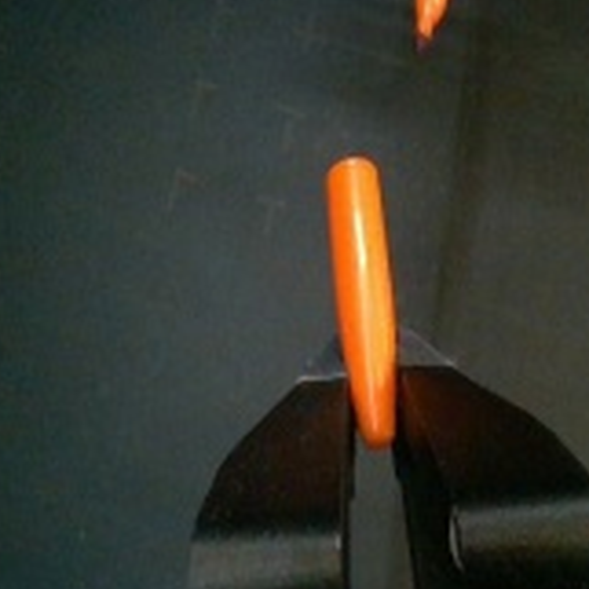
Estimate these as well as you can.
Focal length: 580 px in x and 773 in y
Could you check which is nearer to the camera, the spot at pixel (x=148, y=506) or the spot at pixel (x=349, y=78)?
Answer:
The spot at pixel (x=148, y=506), I think.
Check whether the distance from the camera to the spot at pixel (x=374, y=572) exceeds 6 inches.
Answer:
yes
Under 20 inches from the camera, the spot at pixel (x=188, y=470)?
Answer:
yes
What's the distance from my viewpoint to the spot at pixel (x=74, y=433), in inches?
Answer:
Estimated at 10.6 inches.
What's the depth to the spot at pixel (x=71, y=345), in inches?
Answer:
I'd say 11.0 inches.
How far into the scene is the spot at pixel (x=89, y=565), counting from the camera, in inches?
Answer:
Maybe 10.1 inches.
